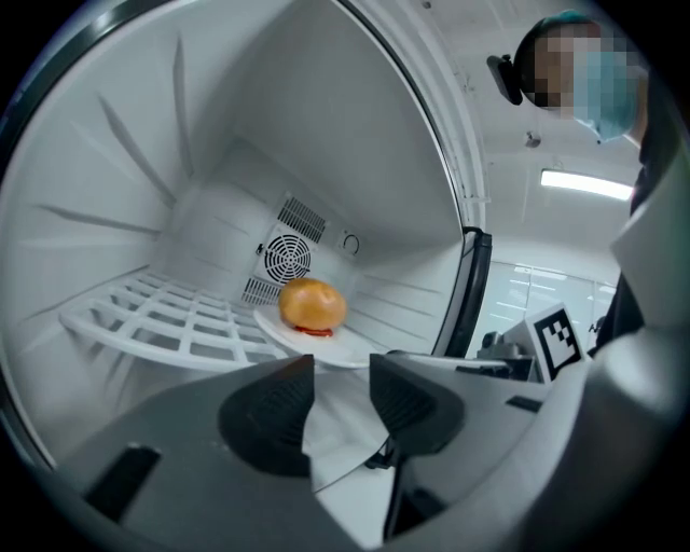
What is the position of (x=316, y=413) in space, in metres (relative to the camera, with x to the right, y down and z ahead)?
(-0.055, 0.261, 0.252)

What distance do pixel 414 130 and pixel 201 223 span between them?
27.0 centimetres

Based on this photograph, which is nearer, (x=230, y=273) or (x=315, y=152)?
(x=315, y=152)

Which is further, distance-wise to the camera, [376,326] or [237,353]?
[376,326]

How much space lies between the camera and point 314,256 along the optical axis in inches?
11.63

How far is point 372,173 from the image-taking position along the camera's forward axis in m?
0.192

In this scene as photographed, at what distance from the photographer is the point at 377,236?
34.9 cm

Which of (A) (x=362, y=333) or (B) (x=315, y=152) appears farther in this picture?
(A) (x=362, y=333)

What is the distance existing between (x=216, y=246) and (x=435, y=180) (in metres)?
0.296

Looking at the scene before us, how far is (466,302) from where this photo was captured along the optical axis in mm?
231

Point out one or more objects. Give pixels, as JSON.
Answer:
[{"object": "food", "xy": [312, 305]}, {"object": "white wire shelf", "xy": [171, 325]}, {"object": "white plate", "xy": [347, 350]}]

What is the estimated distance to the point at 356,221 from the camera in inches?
12.86

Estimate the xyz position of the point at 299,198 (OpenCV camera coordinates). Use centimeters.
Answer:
(-7.8, -13.1, 25.5)

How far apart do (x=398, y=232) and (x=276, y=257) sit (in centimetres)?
22.8

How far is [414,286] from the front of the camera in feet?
0.929

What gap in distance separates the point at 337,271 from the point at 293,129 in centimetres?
25.7

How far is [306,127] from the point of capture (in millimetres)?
146

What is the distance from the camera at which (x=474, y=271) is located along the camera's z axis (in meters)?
0.236
